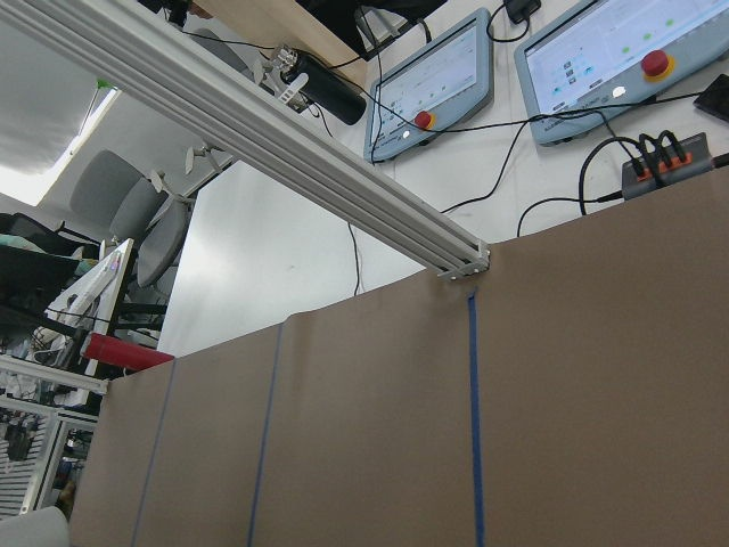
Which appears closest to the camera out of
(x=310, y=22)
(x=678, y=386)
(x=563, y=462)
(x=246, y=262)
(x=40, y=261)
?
(x=678, y=386)

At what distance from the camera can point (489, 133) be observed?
86.2cm

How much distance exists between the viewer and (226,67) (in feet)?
1.335

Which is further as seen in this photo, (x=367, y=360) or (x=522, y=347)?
(x=367, y=360)

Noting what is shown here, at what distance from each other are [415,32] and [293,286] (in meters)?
0.606

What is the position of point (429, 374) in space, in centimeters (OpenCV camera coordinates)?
(7.7, 12.3, 63.1)

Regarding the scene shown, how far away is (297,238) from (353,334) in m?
0.479

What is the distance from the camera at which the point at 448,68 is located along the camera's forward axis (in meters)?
0.961

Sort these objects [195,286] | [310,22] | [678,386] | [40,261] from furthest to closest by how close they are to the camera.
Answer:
[40,261], [195,286], [310,22], [678,386]

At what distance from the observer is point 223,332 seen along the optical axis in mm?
1283

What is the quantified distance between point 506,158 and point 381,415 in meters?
0.434

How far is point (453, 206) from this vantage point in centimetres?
86.0

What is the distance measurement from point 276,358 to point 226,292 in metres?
0.524

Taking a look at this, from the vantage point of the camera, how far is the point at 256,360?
3.045ft

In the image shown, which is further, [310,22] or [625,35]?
[310,22]

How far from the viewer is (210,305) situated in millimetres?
1391

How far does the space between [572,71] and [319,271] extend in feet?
1.915

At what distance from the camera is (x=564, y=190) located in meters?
0.714

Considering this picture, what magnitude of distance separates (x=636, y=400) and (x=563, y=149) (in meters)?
0.406

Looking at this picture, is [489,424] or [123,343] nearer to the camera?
[489,424]

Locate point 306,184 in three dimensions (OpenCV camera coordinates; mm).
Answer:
(-55, -82, 495)

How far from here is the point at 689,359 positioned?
0.436 meters

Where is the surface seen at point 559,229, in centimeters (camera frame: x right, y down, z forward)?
(21.0, -4.6, 57.2)
